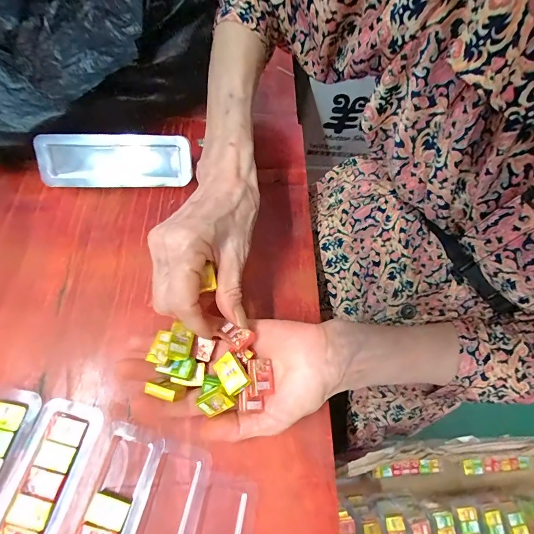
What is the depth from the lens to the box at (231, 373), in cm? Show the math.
Opposite edges: (221, 356), (241, 390)
Real size parallel to the image plane ≈ 2.8 cm
Apparent size = √((241 - 221)² + (390 - 356)²) = 39 px
Focal length ≈ 330 px
Distance from the camera = focal length × real size / apparent size = 330 × 2.8 / 39 = 23.7 cm
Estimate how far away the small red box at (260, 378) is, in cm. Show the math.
Opposite edges: (259, 358), (262, 396)
Real size parallel to the image plane ≈ 2.7 cm
Apparent size = √((262 - 259)² + (396 - 358)²) = 38 px
Distance from the camera = focal length × real size / apparent size = 330 × 2.7 / 38 = 23.4 cm
